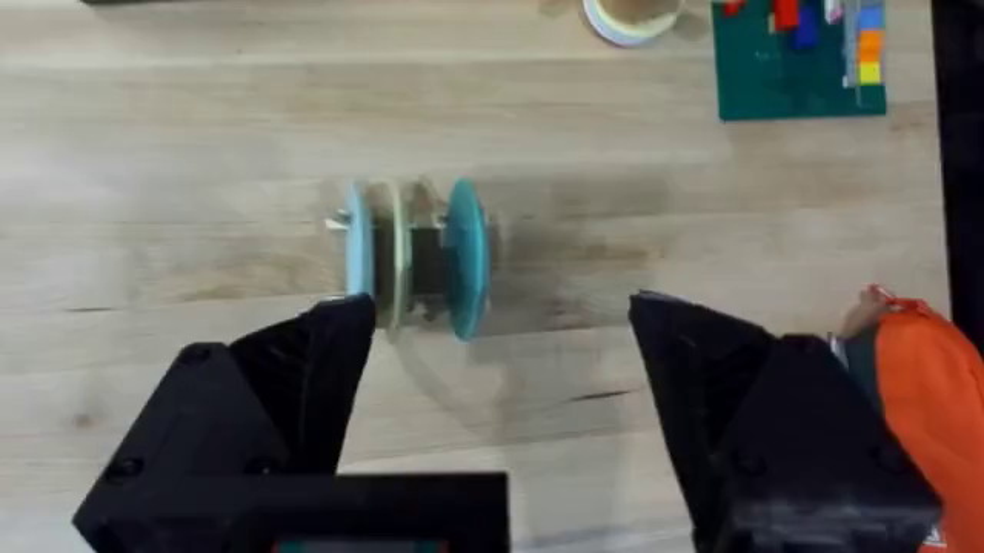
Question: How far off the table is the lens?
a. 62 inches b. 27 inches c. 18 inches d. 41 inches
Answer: c

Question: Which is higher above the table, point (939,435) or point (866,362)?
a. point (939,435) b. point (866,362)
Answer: a

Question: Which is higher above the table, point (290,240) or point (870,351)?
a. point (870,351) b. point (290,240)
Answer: a

